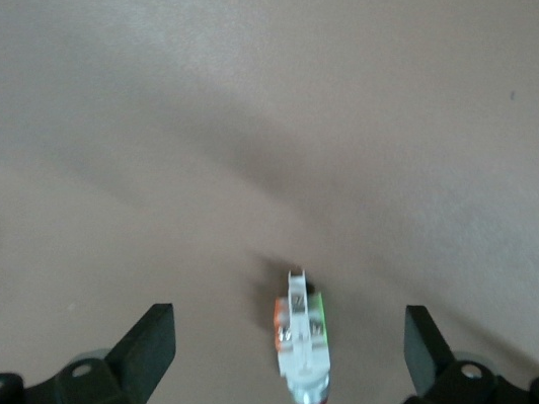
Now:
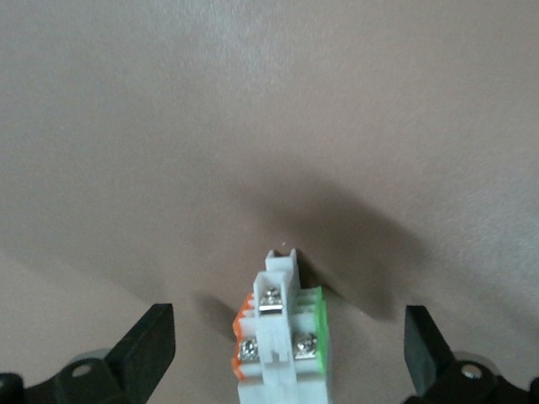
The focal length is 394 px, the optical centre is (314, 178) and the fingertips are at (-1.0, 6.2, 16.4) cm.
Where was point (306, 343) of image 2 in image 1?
[318, 328]
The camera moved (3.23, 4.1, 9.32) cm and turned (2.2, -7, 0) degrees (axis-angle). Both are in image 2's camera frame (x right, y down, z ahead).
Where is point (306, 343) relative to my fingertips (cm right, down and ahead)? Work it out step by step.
Match in image 1: (318, 328)
Lens distortion: small
Without the rotation = (318, 328) rotated by (-2.2, 7, 0) degrees = (367, 347)
Disparity in x = 367 - 306 = 61 px
Pixels from centre = 367 - 314 = 53 px
Depth = (focal length * move right - pixels from centre * move ahead) / disparity = (394 * 3.23 - 53 * 9.32) / 61 = (1272.62 - 493.96) / 61 = 778.66 / 61 = 12.8 cm
Right of the camera = (x - centre x) * depth / focal length = (306 - 314) * 12.8 / 394 = -0.3 cm
Down from the camera = (y - centre y) * depth / focal length = (343 - 178) * 12.8 / 394 = 5.4 cm
From the fingertips = (right, down, depth) - fingertips = (-0.3, 5.4, 12.8) - (-1.0, 6.2, 16.4) = (0.7, -0.8, -3.6) cm
Between the fingers? maybe
